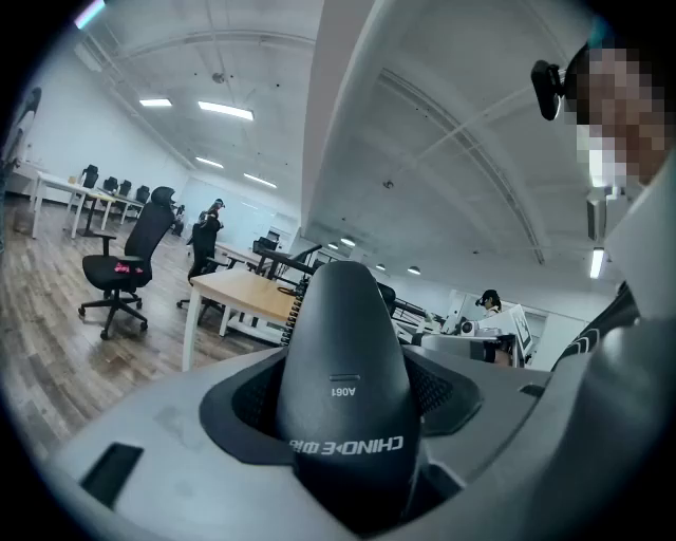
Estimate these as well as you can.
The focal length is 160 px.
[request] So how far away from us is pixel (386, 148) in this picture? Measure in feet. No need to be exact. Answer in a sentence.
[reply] In this image, the depth of pixel (386, 148) is roughly 8 ft.
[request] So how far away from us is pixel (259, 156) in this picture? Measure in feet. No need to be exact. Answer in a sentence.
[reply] In this image, the depth of pixel (259, 156) is roughly 14 ft.
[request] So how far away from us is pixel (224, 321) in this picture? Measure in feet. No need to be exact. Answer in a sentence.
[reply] In this image, the depth of pixel (224, 321) is roughly 5 ft.
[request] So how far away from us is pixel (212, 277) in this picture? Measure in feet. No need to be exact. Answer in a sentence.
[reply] In this image, the depth of pixel (212, 277) is roughly 3 ft.
